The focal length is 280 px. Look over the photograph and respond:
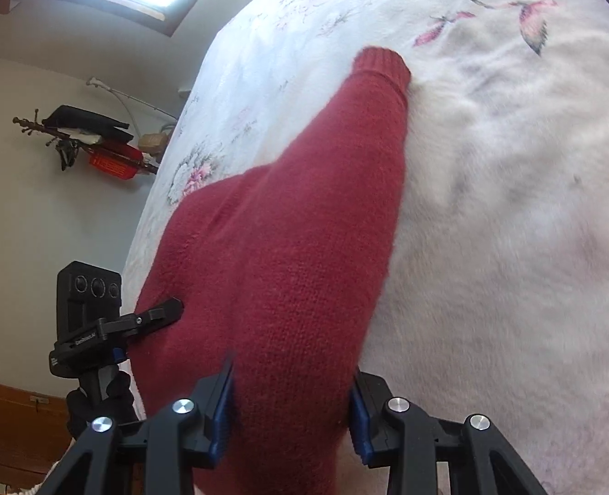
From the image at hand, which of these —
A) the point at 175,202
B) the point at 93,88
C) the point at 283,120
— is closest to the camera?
the point at 283,120

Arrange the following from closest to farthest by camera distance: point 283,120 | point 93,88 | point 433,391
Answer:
point 433,391 → point 283,120 → point 93,88

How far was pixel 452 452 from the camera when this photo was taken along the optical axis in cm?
6.0

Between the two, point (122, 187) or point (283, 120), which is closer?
point (283, 120)

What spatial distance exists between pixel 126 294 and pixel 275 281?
2.744 feet

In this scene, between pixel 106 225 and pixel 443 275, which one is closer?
pixel 443 275

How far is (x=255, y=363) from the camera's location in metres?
0.10

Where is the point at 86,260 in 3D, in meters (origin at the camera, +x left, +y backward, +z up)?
(1.880, -1.901, -0.050)

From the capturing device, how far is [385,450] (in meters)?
0.06

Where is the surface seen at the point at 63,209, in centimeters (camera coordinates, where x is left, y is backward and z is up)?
(201.0, -171.9, 39.6)

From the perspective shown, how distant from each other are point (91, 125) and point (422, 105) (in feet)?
7.50

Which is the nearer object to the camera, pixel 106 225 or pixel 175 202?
pixel 175 202

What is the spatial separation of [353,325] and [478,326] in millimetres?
76

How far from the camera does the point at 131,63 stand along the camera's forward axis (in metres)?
1.76

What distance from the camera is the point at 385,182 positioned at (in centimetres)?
13.8

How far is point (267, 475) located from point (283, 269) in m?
0.09

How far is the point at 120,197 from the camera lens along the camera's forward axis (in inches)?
83.00

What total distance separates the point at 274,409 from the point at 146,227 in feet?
2.80

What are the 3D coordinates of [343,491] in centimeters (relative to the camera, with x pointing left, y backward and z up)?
(-2.8, -12.9, -15.4)

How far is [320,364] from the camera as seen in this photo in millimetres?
98

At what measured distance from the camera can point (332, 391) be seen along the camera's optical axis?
95 millimetres

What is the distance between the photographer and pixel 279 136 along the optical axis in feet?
1.16

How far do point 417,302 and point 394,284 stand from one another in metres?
0.02
